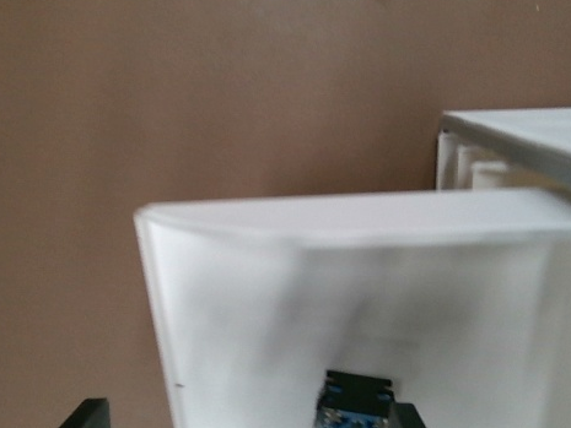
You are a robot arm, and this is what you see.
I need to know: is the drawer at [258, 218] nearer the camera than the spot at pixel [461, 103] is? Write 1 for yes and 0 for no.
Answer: 1
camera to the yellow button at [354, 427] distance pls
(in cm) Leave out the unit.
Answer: 20.6
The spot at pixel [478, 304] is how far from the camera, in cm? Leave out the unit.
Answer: 20.4
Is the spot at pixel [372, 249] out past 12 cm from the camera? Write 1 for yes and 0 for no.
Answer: 1
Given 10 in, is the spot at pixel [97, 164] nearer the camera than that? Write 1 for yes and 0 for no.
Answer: 0
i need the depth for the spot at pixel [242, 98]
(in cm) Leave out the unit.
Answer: 40.3
